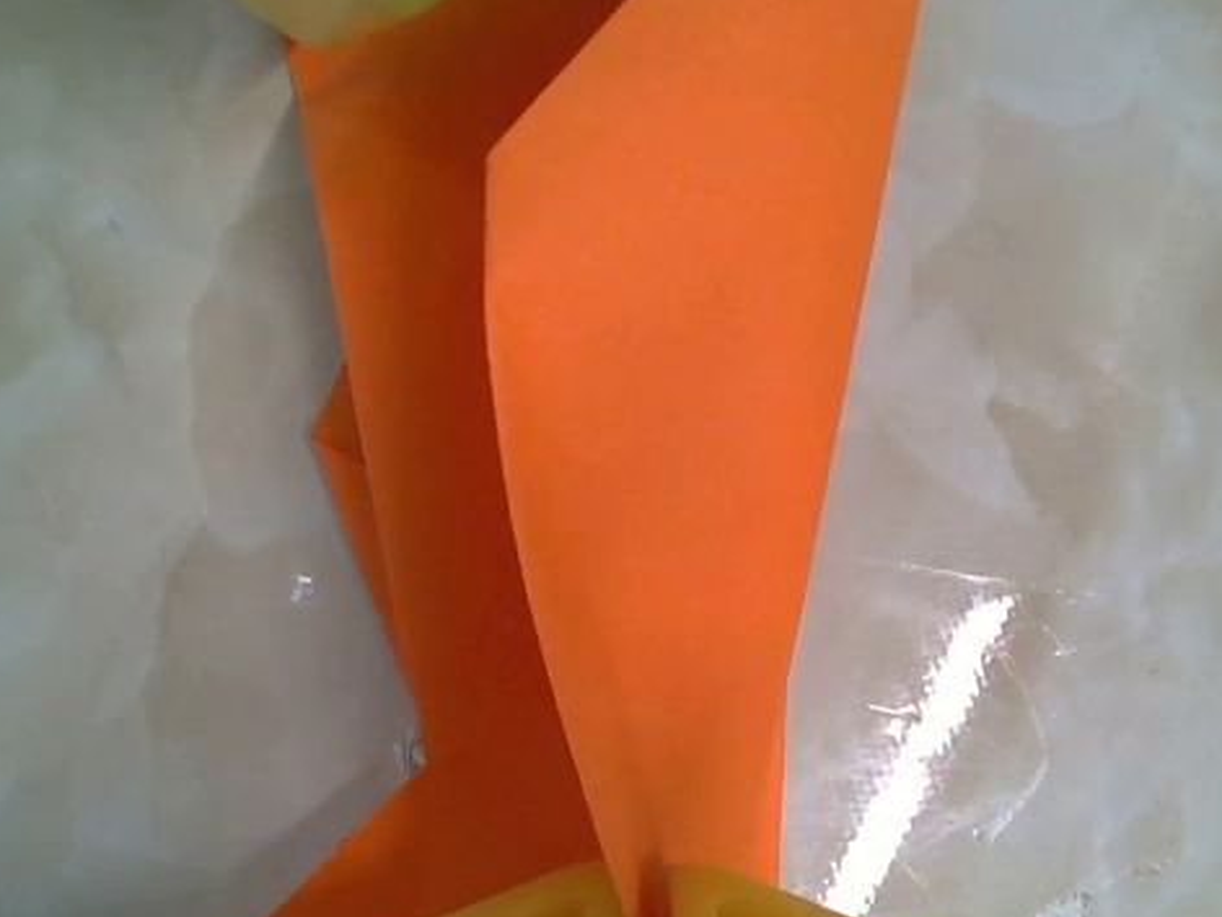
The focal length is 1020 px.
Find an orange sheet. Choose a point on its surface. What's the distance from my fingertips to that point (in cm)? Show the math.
Where the fingertips would meet: at (654, 911), depth ≈ 9.4 cm
Orange sheet: at (601, 174), depth ≈ 11.0 cm
Forward = object depth - fingertip depth = 11.0 - 9.4 = 1.6 cm
Right of the fingertips ≈ -0.6 cm
Down from the fingertips ≈ -7.4 cm
Total distance = √(forward² + right² + down²) = √(1.6² + (-0.6)² + (-7.4)²) = 7.6 cm
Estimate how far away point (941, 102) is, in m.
0.12
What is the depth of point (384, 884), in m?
0.10
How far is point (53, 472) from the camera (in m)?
0.09
